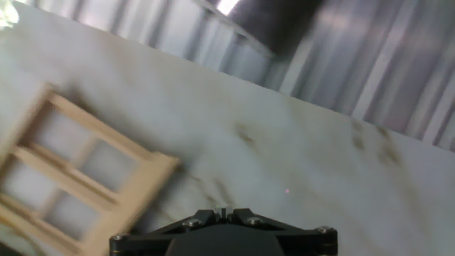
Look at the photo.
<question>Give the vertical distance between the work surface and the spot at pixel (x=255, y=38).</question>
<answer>About 0.0 cm</answer>
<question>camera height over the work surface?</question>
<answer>About 32.0 cm</answer>
